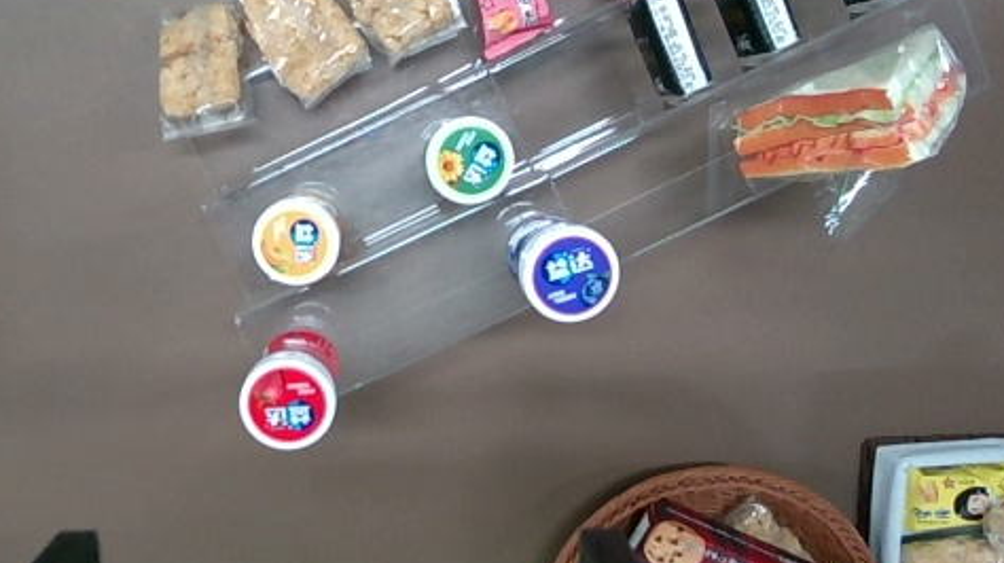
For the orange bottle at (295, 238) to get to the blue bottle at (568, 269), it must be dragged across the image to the right.
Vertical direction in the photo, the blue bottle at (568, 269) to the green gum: up.
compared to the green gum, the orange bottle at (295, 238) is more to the left in this shot.
